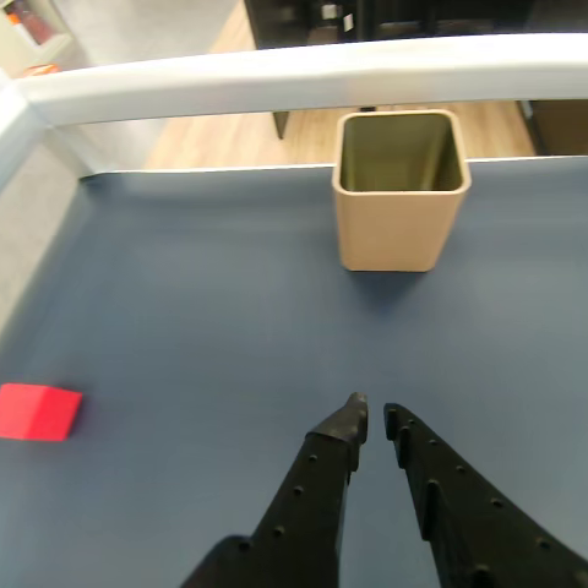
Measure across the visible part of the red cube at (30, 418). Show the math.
True size ≈ 3.5 cm
Edges: (28, 439), (34, 385)
Size in pixels = √((34 − 28)² + (439 − 385)²) = 54 px
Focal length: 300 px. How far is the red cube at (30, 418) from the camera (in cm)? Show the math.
Depth = focal length × true size ÷ size in pixels = 300 × 3.5 ÷ 54 = 19.4 cm
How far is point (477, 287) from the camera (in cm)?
24.2
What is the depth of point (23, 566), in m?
0.196
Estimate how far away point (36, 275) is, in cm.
27.9
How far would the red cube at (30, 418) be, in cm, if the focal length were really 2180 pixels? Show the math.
Depth = focal length × true size ÷ size in pixels = 2180 × 3.5 ÷ 54 = 141.3 cm
